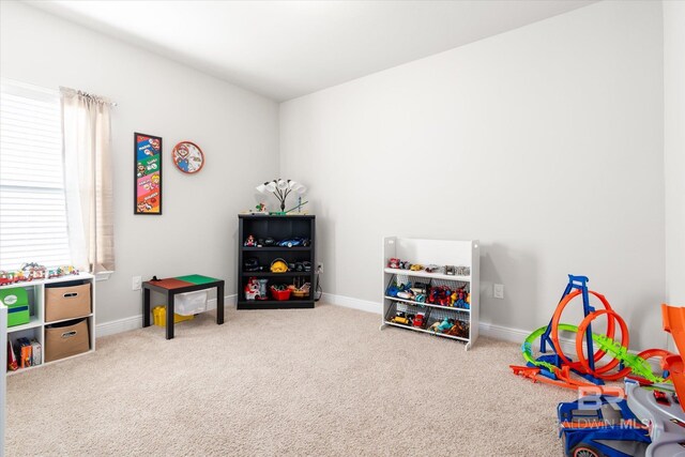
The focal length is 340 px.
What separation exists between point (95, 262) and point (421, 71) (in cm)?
323

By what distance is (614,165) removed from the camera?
227 centimetres

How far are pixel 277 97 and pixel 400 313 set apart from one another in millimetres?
2898

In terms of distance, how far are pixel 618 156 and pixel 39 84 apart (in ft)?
13.4

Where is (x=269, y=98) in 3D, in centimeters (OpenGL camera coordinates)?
(-90, 159, -412)

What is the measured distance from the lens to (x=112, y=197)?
2811 millimetres

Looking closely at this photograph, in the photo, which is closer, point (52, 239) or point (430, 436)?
point (430, 436)

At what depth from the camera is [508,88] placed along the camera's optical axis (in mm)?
2680

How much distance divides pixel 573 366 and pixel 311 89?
3.50 meters

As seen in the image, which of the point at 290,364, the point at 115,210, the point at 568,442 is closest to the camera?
the point at 568,442

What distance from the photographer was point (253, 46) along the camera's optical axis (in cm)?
293

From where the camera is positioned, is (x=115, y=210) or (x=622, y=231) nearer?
(x=622, y=231)

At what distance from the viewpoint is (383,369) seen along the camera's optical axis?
2.18m

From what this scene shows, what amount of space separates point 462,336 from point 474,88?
2046 millimetres

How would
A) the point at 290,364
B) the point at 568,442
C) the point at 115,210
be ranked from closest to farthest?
the point at 568,442
the point at 290,364
the point at 115,210

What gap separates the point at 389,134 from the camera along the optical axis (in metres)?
3.36

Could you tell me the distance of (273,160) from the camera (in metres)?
4.21

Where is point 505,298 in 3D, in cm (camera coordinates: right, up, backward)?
(132, -56, -272)

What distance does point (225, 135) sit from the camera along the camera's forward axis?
12.0ft

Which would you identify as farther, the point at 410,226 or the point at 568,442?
the point at 410,226

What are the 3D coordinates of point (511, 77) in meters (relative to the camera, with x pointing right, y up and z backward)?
(1.34, 1.20, -2.67)

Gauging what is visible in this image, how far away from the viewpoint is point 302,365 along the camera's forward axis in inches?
88.2

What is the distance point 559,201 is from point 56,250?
12.4ft
